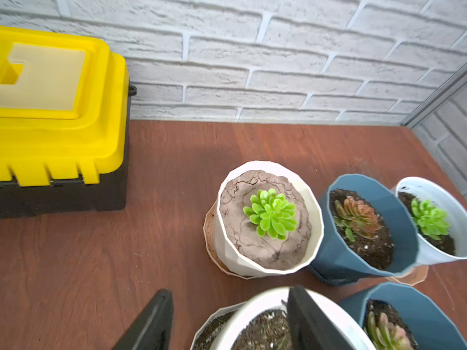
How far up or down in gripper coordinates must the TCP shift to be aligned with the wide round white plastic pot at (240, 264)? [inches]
4 inches down
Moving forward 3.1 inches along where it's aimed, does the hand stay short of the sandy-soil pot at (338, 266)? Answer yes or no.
Yes
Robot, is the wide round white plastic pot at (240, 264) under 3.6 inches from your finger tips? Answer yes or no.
No
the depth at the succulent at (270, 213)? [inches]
About 10 inches
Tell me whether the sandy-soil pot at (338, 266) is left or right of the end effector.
Right
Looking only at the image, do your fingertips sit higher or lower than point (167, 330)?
Higher
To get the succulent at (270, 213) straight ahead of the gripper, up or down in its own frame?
Down
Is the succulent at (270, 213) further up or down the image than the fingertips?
Up
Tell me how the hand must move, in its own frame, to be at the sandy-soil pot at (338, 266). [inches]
6 inches right, then 6 inches down, then 6 inches forward
